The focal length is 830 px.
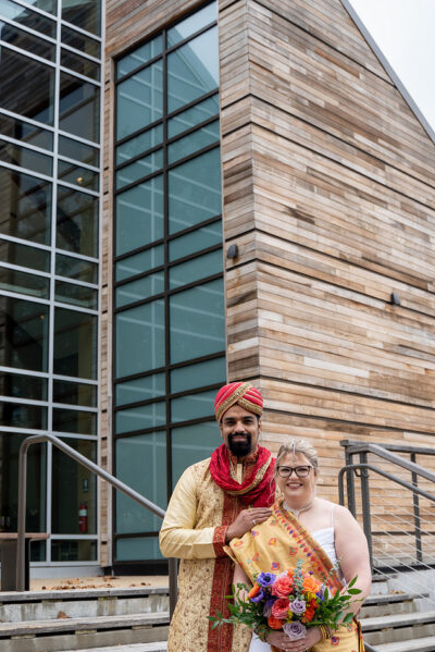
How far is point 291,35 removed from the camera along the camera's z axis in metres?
11.1

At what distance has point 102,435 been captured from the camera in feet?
37.3

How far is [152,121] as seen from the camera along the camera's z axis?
12052mm

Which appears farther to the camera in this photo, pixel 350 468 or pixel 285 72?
pixel 285 72

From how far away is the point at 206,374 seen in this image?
1007cm

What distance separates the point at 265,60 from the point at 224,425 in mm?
8135

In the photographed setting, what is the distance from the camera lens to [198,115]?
439 inches

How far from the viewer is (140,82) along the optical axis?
12512 mm

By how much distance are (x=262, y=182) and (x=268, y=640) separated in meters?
7.58

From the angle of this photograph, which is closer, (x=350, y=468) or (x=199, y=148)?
(x=350, y=468)

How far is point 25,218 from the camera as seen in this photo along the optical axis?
39.6 ft

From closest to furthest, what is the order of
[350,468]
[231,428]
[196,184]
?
[231,428]
[350,468]
[196,184]

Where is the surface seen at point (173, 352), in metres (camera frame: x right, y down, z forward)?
(-0.56, 0.34, 10.65)

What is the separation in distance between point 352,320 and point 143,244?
3181mm

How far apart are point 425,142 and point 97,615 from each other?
9847 millimetres

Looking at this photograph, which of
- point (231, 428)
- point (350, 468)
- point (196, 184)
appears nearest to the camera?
point (231, 428)

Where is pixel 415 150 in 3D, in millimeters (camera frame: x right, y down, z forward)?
(3038, -2674, 12710)

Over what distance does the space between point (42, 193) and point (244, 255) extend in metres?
4.03

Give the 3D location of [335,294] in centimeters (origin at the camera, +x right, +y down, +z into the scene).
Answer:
(147, -39, 1027)

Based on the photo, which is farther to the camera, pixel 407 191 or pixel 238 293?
pixel 407 191

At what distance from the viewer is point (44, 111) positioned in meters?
12.7

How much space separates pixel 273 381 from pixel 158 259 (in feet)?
9.83

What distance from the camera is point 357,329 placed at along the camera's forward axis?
411 inches
